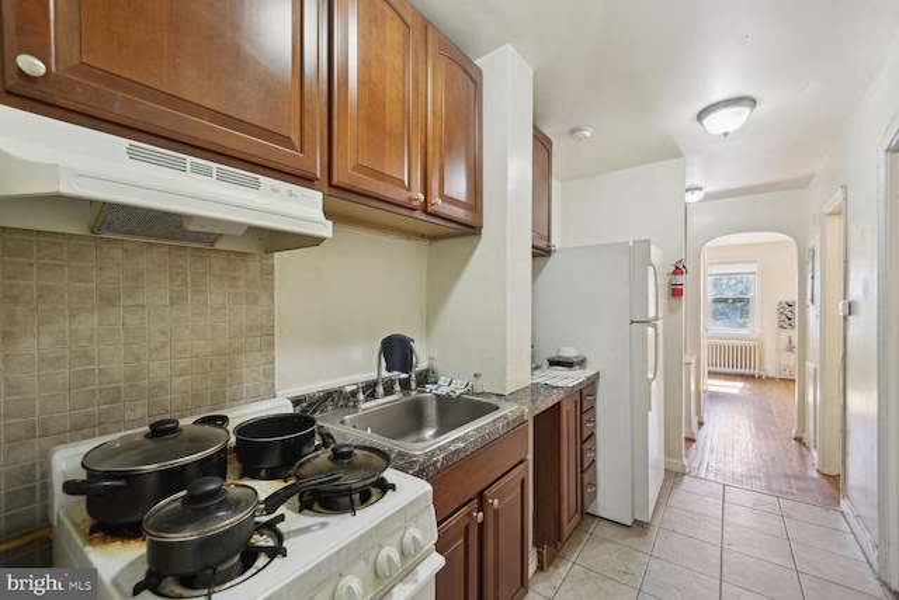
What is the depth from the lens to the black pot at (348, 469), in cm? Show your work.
Edge pixels: (293, 468), (389, 465)
Actual size across the view ≈ 22.7 cm
Size in pixels = √((389 - 293)² + (468 - 465)²) = 96 px
Focal length ≈ 360 px
Depth = focal length × actual size / size in pixels = 360 × 22.7 / 96 = 85.1 cm
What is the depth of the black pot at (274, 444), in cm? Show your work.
Edge pixels: (235, 443), (315, 438)
Actual size across the view ≈ 21.0 cm
Size in pixels = √((315 - 235)² + (443 - 438)²) = 80 px
Depth = focal length × actual size / size in pixels = 360 × 21.0 / 80 = 94.5 cm
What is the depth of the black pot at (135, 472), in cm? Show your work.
Edge pixels: (85, 502), (226, 426)
Actual size across the view ≈ 31.8 cm
Size in pixels = √((226 - 85)² + (502 - 426)²) = 160 px
Depth = focal length × actual size / size in pixels = 360 × 31.8 / 160 = 71.5 cm
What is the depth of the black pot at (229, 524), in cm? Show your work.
Edge pixels: (160, 576), (334, 473)
Actual size across the view ≈ 32.1 cm
Size in pixels = √((334 - 160)² + (576 - 473)²) = 202 px
Depth = focal length × actual size / size in pixels = 360 × 32.1 / 202 = 57.2 cm
